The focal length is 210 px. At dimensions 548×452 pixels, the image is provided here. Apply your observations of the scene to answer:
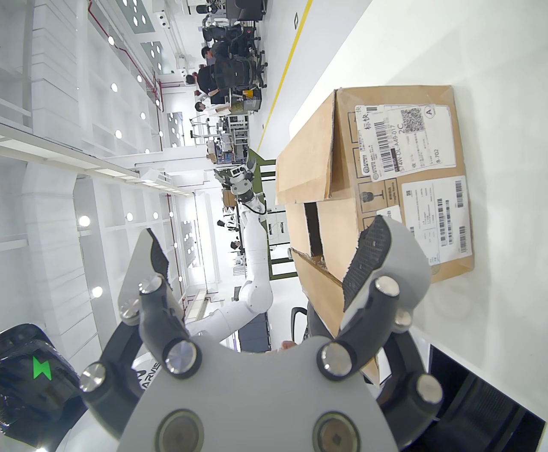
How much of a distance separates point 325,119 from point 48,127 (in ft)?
17.898

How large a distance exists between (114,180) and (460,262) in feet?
22.536

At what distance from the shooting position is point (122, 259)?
5.409m

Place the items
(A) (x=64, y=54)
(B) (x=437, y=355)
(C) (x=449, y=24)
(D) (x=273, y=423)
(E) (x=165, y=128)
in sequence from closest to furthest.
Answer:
(D) (x=273, y=423)
(C) (x=449, y=24)
(B) (x=437, y=355)
(A) (x=64, y=54)
(E) (x=165, y=128)

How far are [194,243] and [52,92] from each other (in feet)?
16.711

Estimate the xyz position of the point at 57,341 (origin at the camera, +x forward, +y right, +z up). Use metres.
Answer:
(3.527, -3.974, -2.379)

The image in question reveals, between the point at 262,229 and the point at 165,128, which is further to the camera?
the point at 165,128

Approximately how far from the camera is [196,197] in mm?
6891

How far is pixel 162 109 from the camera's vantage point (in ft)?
21.382

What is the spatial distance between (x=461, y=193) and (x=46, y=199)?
5.787m

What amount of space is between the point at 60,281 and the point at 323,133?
18.622 feet

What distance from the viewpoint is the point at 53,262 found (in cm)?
375.6

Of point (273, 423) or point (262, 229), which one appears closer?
point (273, 423)

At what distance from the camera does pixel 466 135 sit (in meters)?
0.223

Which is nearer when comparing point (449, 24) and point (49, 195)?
point (449, 24)

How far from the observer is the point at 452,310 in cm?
27.4

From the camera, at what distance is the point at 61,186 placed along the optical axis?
4.087 metres

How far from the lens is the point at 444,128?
228 mm

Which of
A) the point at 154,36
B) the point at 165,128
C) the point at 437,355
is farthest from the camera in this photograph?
the point at 165,128

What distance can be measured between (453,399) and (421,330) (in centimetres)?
49.0

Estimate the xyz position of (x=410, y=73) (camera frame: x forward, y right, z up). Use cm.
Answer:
(28.1, 21.6, 21.3)

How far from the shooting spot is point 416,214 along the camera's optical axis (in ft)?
0.746

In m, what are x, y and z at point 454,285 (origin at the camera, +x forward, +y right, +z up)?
(0.270, 0.270, -0.098)
